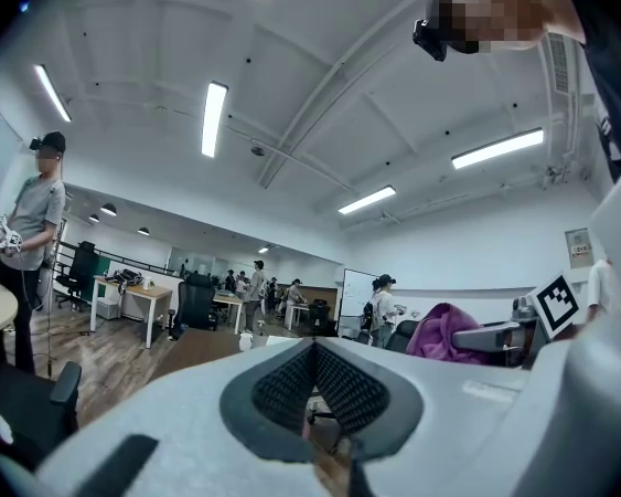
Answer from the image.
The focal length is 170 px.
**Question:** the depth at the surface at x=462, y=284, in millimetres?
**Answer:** 2280 millimetres.

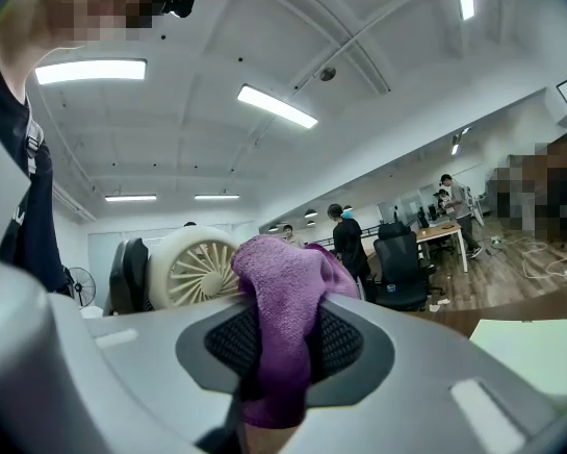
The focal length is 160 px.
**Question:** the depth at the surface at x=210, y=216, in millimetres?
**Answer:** 5213 millimetres.

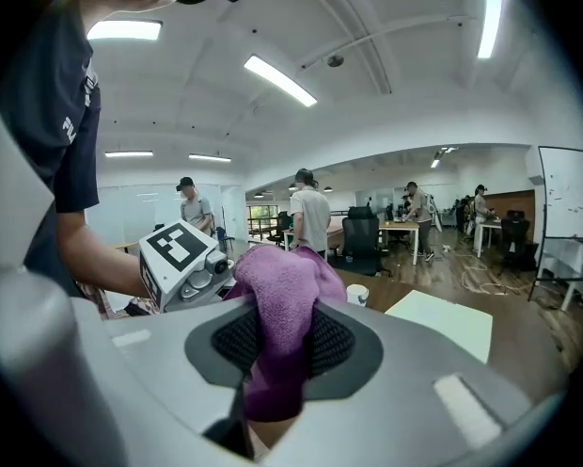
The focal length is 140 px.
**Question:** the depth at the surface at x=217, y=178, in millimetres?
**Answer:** 4844 millimetres.

